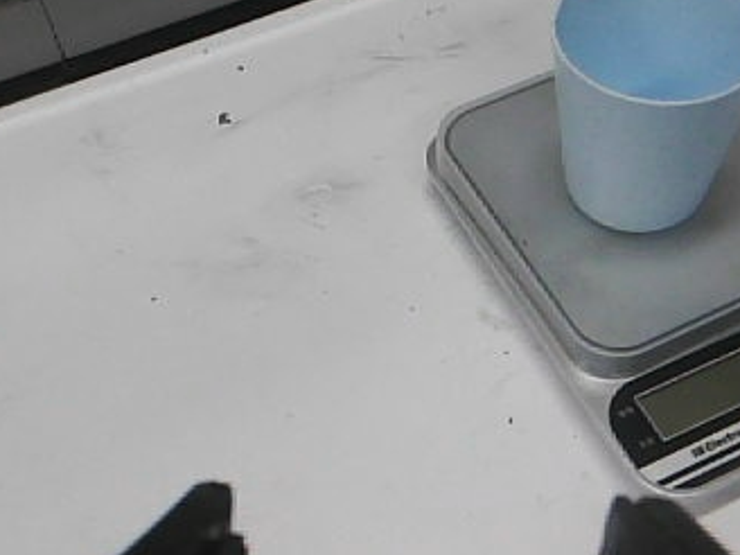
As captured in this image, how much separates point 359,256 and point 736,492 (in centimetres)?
18.7

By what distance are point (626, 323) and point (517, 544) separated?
0.09m

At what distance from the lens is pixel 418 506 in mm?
411

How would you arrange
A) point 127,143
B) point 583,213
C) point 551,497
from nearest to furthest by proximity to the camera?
point 551,497, point 583,213, point 127,143

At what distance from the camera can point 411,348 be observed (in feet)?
1.49

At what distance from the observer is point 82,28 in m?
0.56

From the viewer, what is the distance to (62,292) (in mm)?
489

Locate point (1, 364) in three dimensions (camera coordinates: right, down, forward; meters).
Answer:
(-0.151, 0.036, 0.468)

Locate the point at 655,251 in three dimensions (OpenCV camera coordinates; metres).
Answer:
(0.112, -0.010, 0.428)

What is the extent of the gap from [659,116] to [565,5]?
0.06 metres

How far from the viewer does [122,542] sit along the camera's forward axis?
16.31 inches

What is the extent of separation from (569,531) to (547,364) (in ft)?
0.24

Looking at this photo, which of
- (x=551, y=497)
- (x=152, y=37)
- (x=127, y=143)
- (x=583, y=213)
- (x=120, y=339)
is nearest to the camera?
(x=551, y=497)

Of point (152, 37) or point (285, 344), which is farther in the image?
point (152, 37)

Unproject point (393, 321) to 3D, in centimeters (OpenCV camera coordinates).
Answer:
(1.0, 1.8, 46.4)

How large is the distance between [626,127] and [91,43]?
0.31m

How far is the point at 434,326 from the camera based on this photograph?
46.0 centimetres

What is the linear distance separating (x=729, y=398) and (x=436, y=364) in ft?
0.38

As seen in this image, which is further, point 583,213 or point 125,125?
point 125,125

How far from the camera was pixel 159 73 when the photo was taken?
1.867ft

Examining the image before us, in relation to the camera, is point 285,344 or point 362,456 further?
point 285,344

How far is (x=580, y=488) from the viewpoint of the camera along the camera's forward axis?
409 mm

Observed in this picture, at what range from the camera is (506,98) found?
484 millimetres
